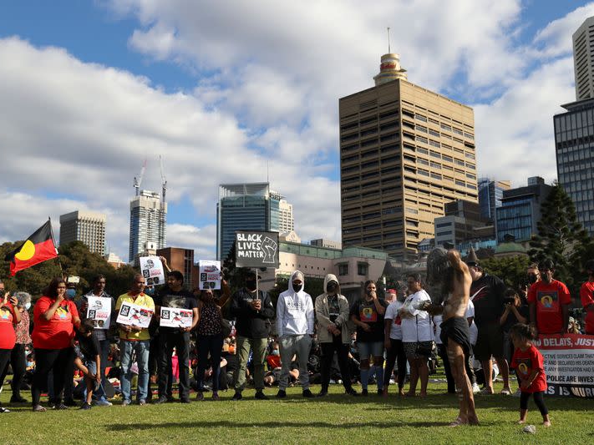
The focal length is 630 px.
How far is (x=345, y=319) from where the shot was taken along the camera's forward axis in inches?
446

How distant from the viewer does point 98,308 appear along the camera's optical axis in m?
10.5

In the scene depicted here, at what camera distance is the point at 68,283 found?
11737 millimetres

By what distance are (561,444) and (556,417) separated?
1.95 meters

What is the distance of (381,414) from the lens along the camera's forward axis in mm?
8064

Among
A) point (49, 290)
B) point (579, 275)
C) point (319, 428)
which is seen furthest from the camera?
point (579, 275)

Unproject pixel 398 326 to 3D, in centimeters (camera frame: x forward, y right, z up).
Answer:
(1112, 180, -183)

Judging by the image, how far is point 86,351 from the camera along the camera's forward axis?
34.1 feet

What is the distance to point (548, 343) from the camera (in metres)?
10.1

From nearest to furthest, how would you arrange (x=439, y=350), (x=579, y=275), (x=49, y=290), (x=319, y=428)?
1. (x=319, y=428)
2. (x=49, y=290)
3. (x=439, y=350)
4. (x=579, y=275)

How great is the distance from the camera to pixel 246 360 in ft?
36.4

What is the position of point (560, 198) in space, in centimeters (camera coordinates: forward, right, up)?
(5206, 2183, 201)

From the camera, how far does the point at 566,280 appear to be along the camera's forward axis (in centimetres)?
5081

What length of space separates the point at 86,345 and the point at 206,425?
386cm

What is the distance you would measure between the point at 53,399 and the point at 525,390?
7238mm

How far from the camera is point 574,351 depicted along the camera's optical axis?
32.1ft

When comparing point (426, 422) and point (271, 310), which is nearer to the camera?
point (426, 422)

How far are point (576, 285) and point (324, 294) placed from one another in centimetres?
4854

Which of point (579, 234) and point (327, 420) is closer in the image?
point (327, 420)

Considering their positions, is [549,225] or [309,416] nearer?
[309,416]

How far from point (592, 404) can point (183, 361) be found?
622cm

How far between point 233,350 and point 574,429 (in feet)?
32.4

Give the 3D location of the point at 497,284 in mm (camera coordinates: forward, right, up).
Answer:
(10441, 3333, -1029)
